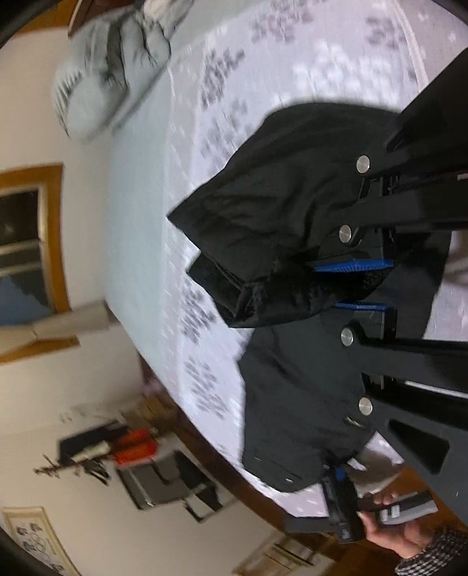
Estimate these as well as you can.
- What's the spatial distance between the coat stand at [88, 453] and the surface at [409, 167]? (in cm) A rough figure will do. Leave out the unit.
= 228
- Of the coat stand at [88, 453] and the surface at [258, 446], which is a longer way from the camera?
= coat stand at [88, 453]
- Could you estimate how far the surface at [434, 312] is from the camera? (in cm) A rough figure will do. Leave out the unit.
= 18
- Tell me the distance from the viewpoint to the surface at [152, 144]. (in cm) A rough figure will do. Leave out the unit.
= 65
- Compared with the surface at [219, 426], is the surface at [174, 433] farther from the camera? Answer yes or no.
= Yes.
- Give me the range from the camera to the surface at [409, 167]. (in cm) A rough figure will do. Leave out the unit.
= 4
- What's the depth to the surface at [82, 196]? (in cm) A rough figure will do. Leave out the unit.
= 148
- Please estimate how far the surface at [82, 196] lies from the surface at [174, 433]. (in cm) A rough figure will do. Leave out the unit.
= 238
